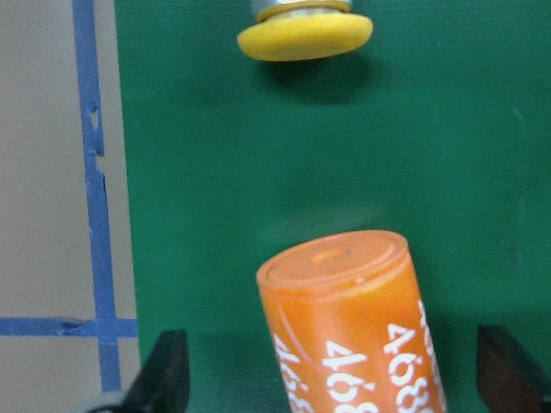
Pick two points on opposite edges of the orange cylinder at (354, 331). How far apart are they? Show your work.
Real size ~ 4.3 cm
Endpoints: (275, 351), (425, 315)
Size in pixels = sqrt((425 - 275)**2 + (351 - 315)**2) = 154 px
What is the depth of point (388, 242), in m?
0.14
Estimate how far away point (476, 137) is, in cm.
15.4
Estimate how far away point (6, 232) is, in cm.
23.6
